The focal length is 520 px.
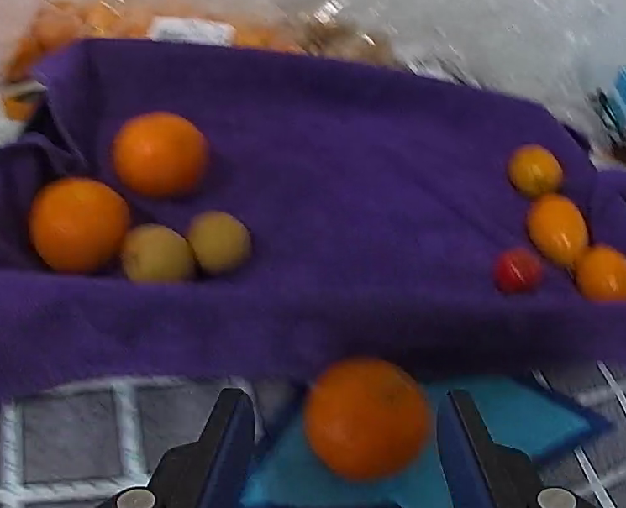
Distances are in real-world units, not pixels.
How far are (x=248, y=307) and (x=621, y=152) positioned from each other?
0.425 m

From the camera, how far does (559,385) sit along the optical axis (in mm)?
208

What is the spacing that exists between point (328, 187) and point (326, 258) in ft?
0.175

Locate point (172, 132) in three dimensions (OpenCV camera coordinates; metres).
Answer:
(-0.063, -0.054, 0.220)

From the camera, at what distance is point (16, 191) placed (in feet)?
0.609

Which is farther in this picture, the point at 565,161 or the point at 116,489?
the point at 565,161

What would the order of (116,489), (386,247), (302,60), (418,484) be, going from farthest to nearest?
(302,60), (386,247), (418,484), (116,489)

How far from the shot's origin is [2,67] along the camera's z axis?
23.7cm

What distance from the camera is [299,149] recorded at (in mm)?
290

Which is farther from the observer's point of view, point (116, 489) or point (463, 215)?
point (463, 215)

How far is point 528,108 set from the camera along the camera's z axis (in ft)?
1.137

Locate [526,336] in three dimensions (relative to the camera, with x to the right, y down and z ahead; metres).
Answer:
(0.085, 0.033, 0.193)

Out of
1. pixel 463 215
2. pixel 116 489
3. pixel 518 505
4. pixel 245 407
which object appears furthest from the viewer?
pixel 463 215

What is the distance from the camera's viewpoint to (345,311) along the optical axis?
169mm

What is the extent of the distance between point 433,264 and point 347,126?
123 millimetres

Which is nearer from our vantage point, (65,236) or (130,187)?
(65,236)

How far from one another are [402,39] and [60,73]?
0.243m

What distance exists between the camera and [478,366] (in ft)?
0.646

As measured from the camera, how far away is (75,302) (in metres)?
0.149

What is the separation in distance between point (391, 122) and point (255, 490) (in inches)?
10.06

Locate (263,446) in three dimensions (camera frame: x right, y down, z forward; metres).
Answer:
(-0.017, 0.064, 0.164)

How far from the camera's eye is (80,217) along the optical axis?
18.1 cm
